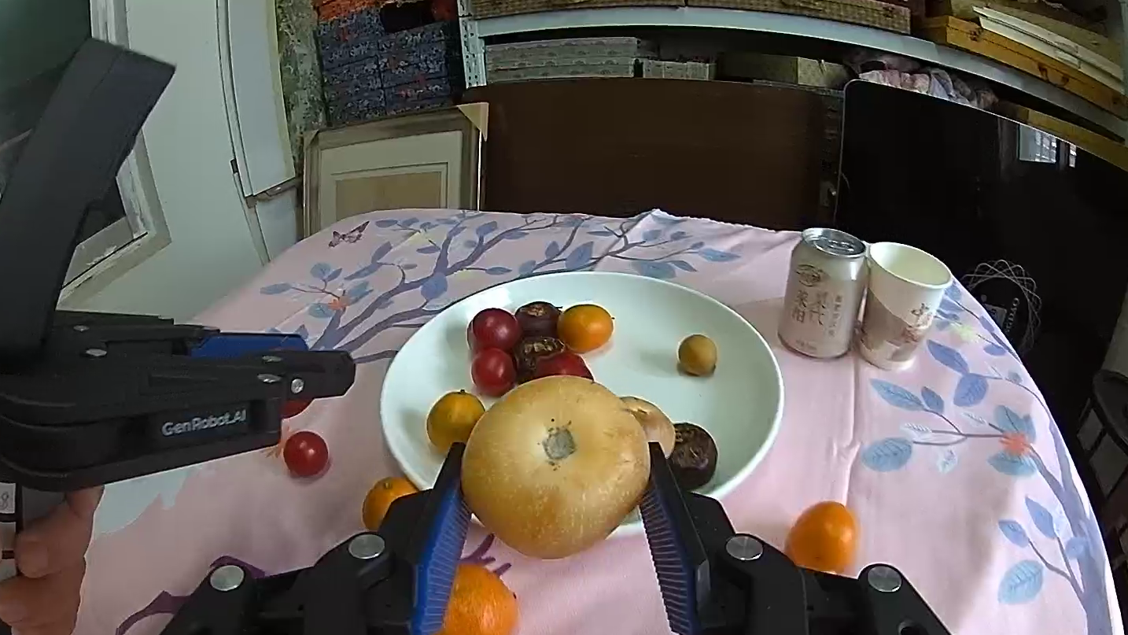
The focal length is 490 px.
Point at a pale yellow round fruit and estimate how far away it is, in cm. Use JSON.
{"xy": [556, 463], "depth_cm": 10.0}
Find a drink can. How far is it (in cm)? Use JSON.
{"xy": [827, 278], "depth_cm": 31.2}
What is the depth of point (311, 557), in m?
0.228
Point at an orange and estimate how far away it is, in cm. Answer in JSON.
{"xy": [482, 611], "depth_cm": 17.3}
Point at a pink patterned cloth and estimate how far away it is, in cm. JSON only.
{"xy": [954, 470], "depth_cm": 22.5}
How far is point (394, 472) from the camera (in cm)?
28.1
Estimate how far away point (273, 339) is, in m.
0.189
